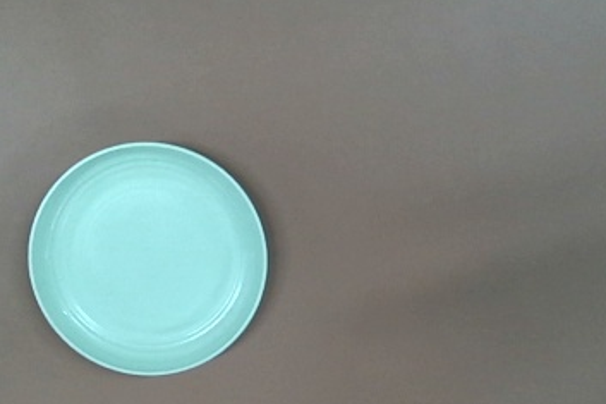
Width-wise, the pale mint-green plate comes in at 19.9 centimeters.
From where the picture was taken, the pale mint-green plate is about 57.0 centimeters away.
